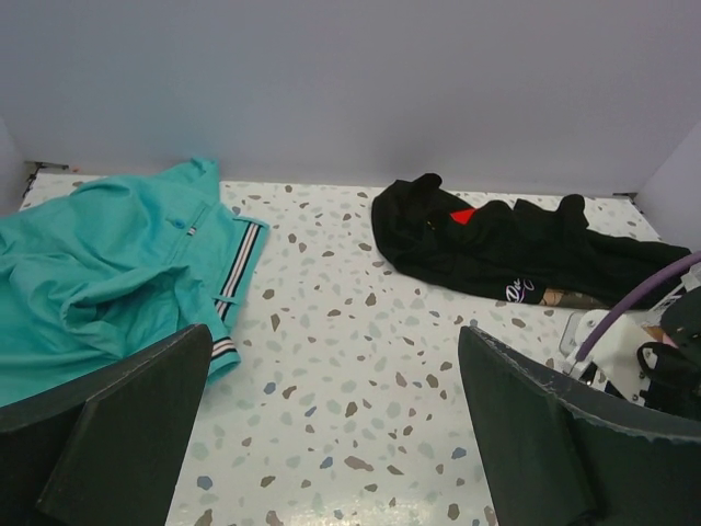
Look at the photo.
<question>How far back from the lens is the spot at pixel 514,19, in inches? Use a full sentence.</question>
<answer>The distance from the camera to the spot at pixel 514,19 comes out to 24.2 inches.</answer>
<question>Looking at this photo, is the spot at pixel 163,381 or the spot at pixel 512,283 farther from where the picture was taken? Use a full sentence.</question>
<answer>Ranking the spot at pixel 163,381 and the spot at pixel 512,283 by depth, the farther comes out as the spot at pixel 512,283.</answer>
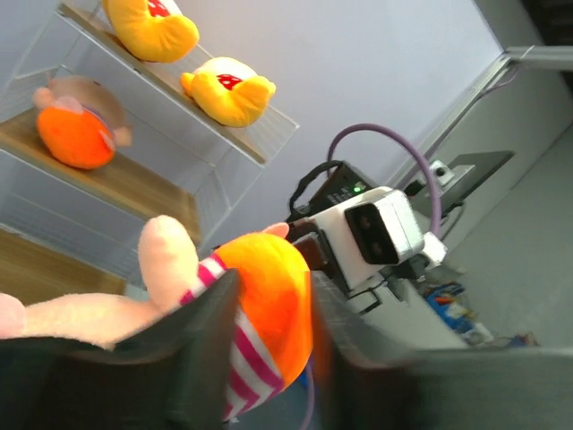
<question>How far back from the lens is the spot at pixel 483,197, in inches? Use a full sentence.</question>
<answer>The distance from the camera to the spot at pixel 483,197 comes out to 98.5 inches.</answer>
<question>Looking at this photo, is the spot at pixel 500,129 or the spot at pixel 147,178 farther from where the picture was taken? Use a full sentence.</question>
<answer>Ranking the spot at pixel 500,129 and the spot at pixel 147,178 by depth, the farther comes out as the spot at pixel 500,129.</answer>
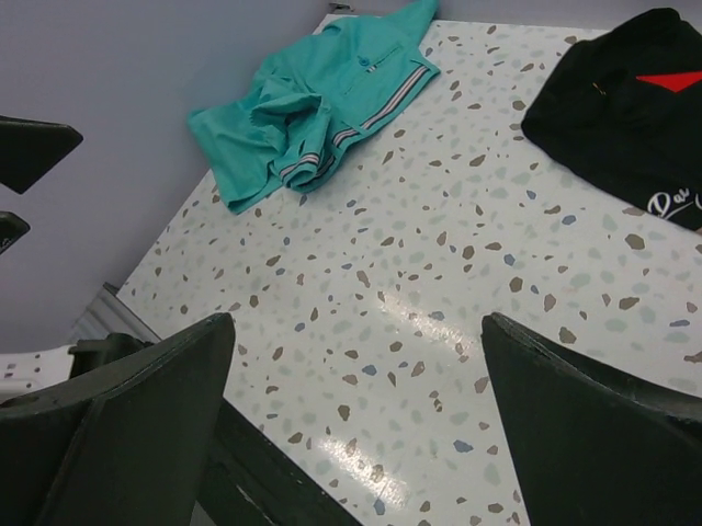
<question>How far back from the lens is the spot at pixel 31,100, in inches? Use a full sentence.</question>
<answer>The distance from the camera to the spot at pixel 31,100 comes out to 24.0 inches.</answer>
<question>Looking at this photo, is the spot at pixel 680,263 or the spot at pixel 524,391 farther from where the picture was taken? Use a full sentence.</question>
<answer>Ranking the spot at pixel 680,263 and the spot at pixel 524,391 by depth, the farther comes out as the spot at pixel 680,263.</answer>
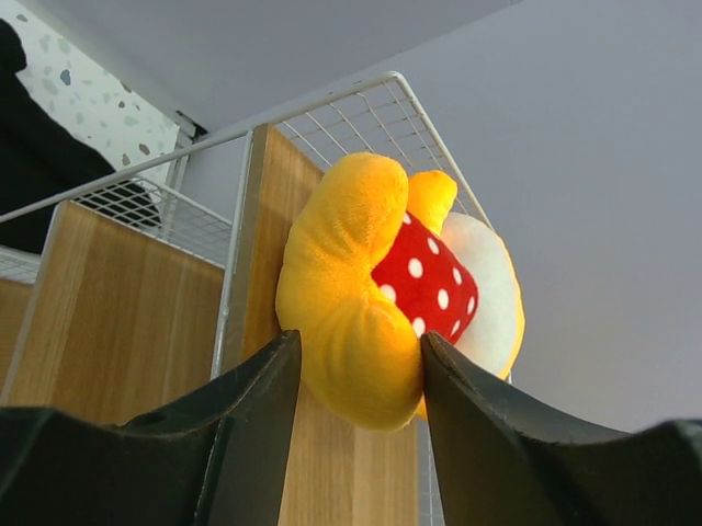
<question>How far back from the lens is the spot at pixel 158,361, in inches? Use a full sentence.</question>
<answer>The distance from the camera to the spot at pixel 158,361 comes out to 12.6 inches.</answer>
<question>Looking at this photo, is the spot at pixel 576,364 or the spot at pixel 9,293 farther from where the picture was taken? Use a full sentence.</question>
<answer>Ranking the spot at pixel 576,364 and the spot at pixel 9,293 by depth, the farther comes out as the spot at pixel 9,293.</answer>
